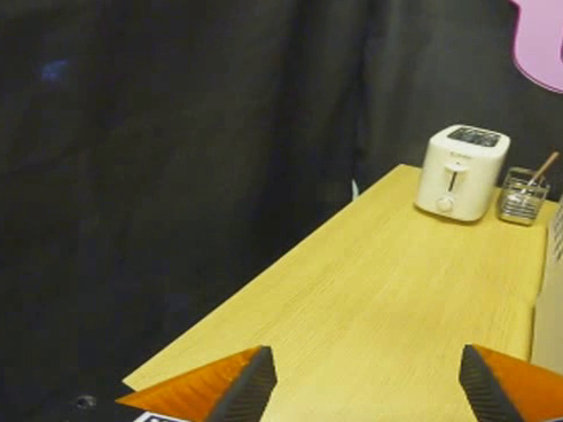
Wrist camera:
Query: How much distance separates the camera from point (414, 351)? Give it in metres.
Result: Point (414, 351) sits about 0.326 metres away.
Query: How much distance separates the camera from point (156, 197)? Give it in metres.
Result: The camera is 0.481 metres from point (156, 197).
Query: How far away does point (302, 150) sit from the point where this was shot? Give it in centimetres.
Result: Roughly 71.8 centimetres from the viewpoint.
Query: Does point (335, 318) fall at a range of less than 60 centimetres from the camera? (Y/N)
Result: Y
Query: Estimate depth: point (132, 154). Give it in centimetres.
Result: The camera is 43.1 centimetres from point (132, 154).
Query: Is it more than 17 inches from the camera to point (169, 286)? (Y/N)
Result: Y
